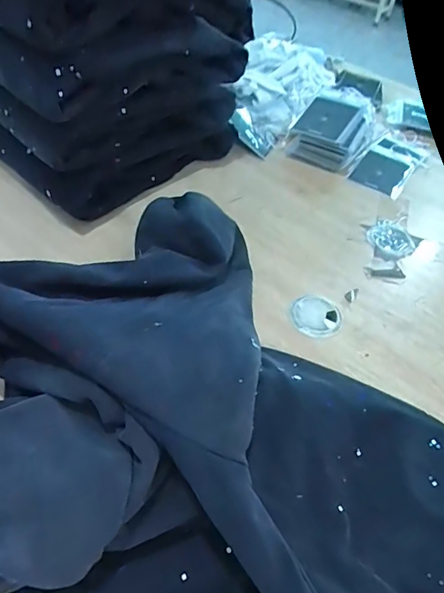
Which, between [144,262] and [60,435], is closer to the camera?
[60,435]

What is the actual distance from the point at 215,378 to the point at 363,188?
0.49 meters

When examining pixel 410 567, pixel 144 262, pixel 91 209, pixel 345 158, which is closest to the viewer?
pixel 410 567

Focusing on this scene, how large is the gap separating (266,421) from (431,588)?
0.17 metres

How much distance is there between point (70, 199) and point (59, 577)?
441mm

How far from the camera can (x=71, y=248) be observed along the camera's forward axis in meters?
0.63

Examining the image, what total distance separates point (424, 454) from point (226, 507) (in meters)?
0.17

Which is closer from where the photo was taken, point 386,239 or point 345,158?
point 386,239

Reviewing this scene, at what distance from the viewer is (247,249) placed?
0.59m

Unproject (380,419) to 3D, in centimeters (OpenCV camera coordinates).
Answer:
(13.5, 10.5, 39.0)

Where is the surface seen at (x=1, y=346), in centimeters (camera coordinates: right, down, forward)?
(-20.2, 4.6, 42.0)

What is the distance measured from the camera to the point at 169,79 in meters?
0.59

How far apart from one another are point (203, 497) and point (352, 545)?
0.423 ft

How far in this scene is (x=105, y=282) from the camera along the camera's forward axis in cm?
47.6

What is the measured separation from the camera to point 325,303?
22.71 inches

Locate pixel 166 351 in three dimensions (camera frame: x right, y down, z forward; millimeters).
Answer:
(-48, 47, 393)

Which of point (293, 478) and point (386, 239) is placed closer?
point (293, 478)

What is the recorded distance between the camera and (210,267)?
0.54 meters

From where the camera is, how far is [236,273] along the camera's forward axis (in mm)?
564

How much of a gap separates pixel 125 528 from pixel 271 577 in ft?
0.39

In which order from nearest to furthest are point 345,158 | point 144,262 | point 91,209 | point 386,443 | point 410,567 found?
point 410,567, point 386,443, point 144,262, point 91,209, point 345,158

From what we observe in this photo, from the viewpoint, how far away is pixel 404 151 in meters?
0.80

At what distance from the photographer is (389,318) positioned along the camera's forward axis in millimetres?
568
